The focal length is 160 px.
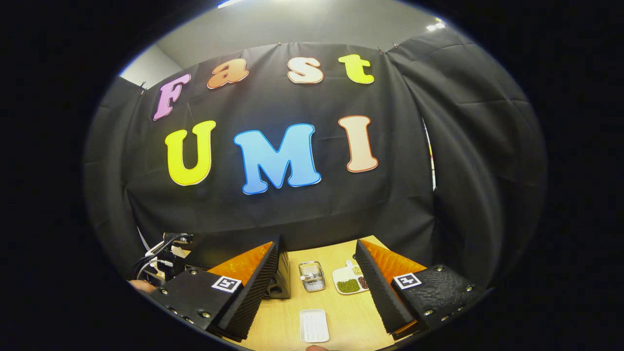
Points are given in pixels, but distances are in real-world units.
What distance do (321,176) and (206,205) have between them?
1.835 feet

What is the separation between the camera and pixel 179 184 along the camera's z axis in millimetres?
540

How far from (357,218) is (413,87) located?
0.903 m

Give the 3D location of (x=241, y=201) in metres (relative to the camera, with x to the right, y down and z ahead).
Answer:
(-0.316, 0.113, 0.628)

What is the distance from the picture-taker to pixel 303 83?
616mm

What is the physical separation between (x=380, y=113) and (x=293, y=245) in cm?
86.3

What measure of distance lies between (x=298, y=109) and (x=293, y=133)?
0.131 meters

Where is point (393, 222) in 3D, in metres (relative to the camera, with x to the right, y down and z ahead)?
(0.425, 0.263, 0.721)

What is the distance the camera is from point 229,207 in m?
0.618

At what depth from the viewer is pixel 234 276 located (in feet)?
0.248

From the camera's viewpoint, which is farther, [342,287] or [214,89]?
[214,89]

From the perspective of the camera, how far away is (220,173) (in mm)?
594

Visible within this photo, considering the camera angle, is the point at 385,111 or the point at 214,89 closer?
the point at 214,89

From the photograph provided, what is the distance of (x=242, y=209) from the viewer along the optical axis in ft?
2.072

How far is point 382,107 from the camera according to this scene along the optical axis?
68.2 cm

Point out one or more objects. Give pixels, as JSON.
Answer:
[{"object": "empty white tray", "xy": [314, 325]}, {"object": "glass jar", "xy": [311, 276]}]

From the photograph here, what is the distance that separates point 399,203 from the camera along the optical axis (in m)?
0.716

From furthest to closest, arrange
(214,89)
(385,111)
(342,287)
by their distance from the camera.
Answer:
(385,111) > (214,89) > (342,287)
